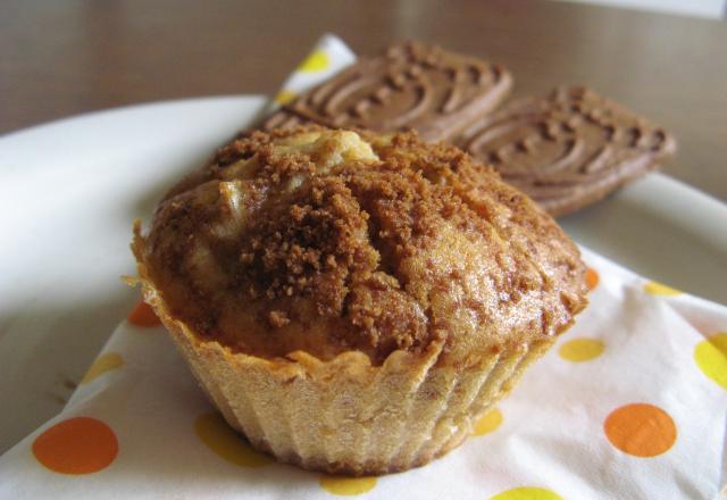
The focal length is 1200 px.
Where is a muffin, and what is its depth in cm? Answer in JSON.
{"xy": [357, 293], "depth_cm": 17.3}
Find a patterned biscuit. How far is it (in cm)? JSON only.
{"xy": [402, 94], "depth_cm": 28.8}
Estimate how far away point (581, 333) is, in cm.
21.5
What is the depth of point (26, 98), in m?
0.315
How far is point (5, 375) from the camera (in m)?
0.203
